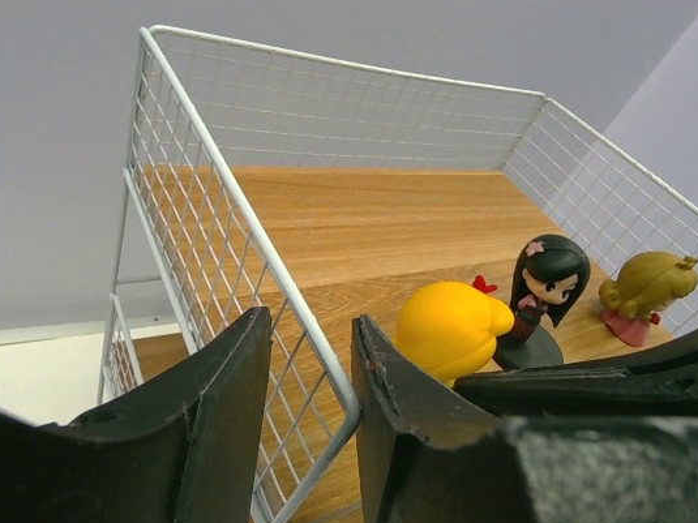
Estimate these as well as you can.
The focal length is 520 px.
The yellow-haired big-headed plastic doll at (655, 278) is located 22.7 cm from the end effector's fingertips.
